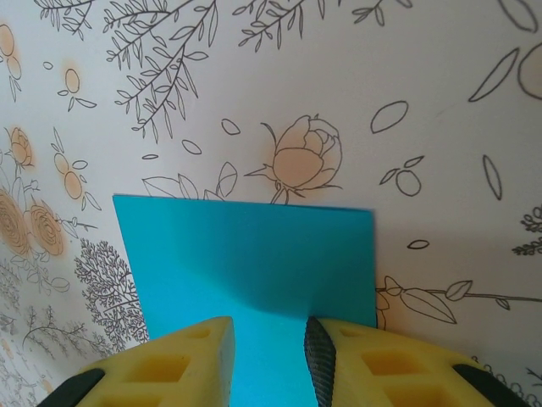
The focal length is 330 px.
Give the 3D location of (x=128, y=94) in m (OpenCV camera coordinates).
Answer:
(-0.045, -0.034, 0.102)

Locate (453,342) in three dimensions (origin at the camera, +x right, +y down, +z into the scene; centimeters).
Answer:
(4.0, 3.1, 7.2)

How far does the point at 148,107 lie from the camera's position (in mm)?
99

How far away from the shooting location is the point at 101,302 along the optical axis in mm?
152

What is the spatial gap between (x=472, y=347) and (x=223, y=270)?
0.221 ft

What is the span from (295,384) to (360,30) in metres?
0.099

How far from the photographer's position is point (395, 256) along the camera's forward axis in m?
0.073

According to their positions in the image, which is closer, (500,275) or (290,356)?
(500,275)

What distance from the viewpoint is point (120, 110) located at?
4.17 inches

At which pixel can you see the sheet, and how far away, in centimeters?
[254, 254], 9.4 centimeters

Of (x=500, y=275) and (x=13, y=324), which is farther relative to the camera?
(x=13, y=324)

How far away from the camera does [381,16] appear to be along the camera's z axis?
6.1cm

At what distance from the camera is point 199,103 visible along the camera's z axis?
0.089m

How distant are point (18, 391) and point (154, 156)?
0.300 meters

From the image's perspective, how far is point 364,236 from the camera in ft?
0.248

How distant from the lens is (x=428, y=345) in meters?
0.069

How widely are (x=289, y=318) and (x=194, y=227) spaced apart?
4.0 centimetres
